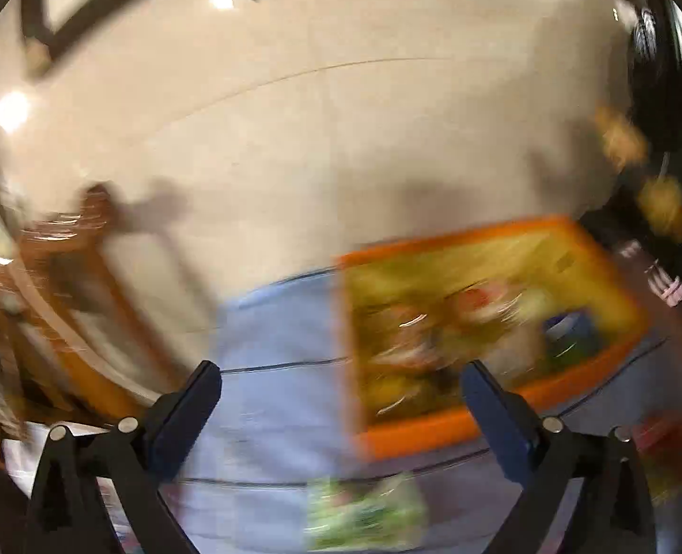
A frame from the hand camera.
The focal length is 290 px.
what depth is the point at (x=224, y=142) at
1. 17.9 cm 2. 8.8 cm 3. 36.5 cm
3
what depth is the point at (x=323, y=261) at
1. 51.3 cm 2. 92.6 cm
1
what depth is the point at (x=198, y=356) at
1. 99.8 cm 2. 69.1 cm 3. 144.3 cm 4. 208.5 cm
2
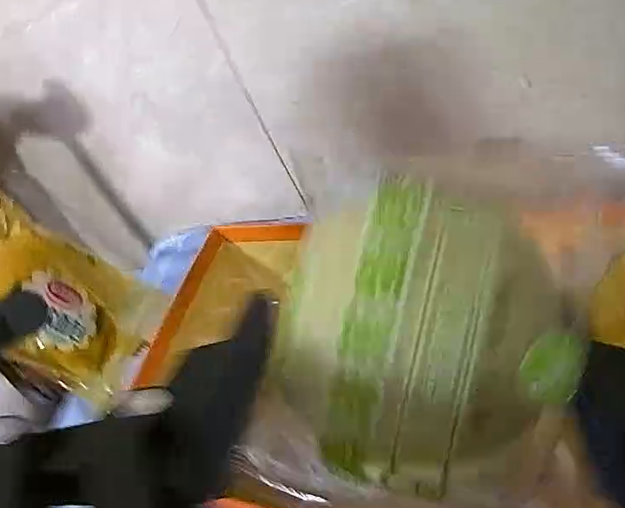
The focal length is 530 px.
what depth is the point at (x=457, y=268) at
1. 2.5 cm 2. 10.4 cm 3. 5.1 cm
2
what depth is the point at (x=455, y=313) at
1. 18.3 cm 2. 10.0 cm
2
what depth is the point at (x=601, y=358) at
1. 14.6 cm 2. 9.2 cm
2
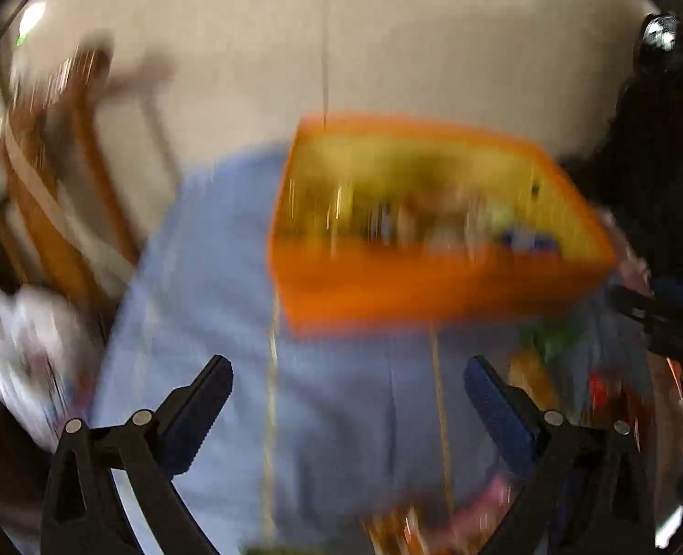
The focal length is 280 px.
what depth is the point at (x=213, y=70) at
1. 18.3 cm 2. 32.3 cm
2
what depth is the point at (x=229, y=120) at
1. 40.2 cm 2. 8.6 cm 3. 18.6 cm
1
what depth is the point at (x=445, y=402) at
1. 21.7 cm 2. 15.4 cm
1
